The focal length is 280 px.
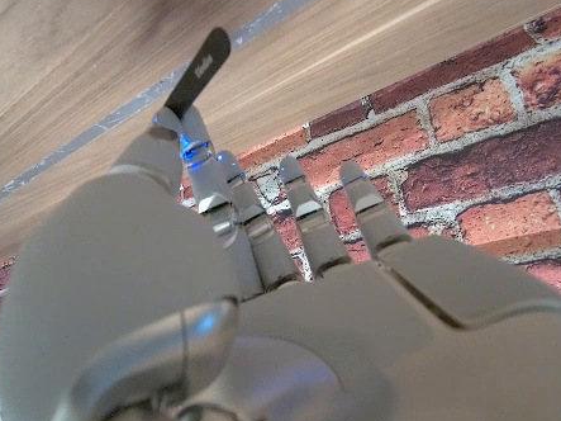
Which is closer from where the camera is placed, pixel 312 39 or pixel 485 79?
pixel 312 39

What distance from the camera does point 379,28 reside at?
0.27m

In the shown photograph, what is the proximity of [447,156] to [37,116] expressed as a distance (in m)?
0.44

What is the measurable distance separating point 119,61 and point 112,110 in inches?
2.60

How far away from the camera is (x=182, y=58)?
0.681ft

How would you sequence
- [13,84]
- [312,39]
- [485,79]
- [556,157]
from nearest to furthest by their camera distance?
[13,84] < [312,39] < [556,157] < [485,79]

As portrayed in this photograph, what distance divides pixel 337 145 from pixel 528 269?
25.7cm

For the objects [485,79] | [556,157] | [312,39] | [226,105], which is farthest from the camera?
[485,79]

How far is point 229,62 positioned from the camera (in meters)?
0.23

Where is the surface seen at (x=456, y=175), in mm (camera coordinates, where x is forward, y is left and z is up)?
(376, -213, 39)

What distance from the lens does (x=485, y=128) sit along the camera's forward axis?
37.7 centimetres

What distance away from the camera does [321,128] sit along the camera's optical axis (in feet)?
1.50

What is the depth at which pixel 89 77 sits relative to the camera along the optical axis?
0.19 m

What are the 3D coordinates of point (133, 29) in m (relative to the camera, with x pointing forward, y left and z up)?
(0.164, 0.090, 0.102)

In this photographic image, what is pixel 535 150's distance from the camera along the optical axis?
35.8 centimetres

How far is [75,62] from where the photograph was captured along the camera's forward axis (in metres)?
0.17

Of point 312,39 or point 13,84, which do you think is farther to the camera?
point 312,39

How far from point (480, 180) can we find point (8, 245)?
90.2 centimetres

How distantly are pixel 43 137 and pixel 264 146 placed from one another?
313 mm

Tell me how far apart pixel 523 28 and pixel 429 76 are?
0.11 metres

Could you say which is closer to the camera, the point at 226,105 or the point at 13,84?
the point at 13,84

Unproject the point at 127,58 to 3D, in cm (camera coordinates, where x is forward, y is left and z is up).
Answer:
(18.5, 10.7, 9.6)

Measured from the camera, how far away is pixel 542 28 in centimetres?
38.5
